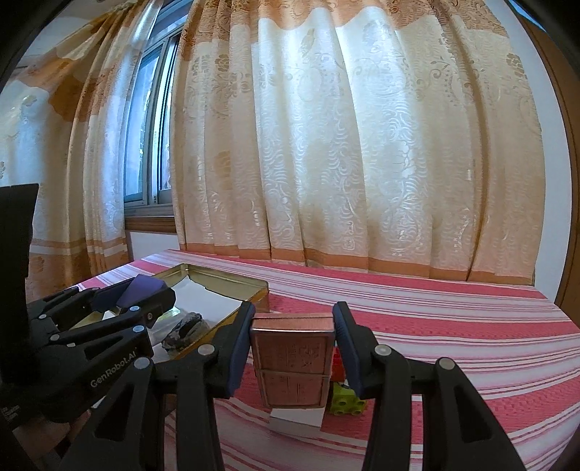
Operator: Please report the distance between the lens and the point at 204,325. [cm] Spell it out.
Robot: twenty-three centimetres
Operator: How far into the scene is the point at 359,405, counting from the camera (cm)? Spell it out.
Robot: fifteen centimetres
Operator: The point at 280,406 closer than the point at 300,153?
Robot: yep
